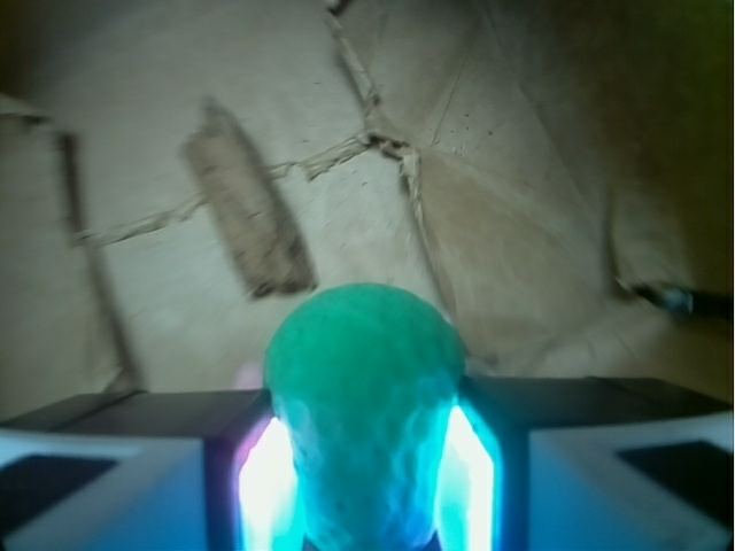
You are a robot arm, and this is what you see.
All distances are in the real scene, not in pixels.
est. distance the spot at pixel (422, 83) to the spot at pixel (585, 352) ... 10 centimetres
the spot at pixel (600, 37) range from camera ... 10 centimetres
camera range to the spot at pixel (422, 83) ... 12 centimetres
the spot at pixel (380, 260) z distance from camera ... 12 centimetres
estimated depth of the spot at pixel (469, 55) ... 12 centimetres
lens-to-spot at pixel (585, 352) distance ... 11 centimetres
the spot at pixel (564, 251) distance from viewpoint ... 12 centimetres
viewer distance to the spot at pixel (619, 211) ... 11 centimetres
